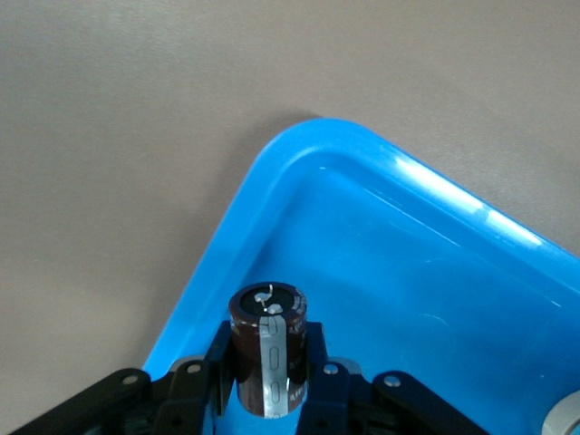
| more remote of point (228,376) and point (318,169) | point (318,169) |
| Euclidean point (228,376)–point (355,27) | 17 centimetres |
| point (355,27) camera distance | 17 centimetres |
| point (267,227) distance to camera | 19 centimetres |
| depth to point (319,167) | 18 centimetres |
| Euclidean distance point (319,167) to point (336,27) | 7 centimetres |
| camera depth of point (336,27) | 17 centimetres |
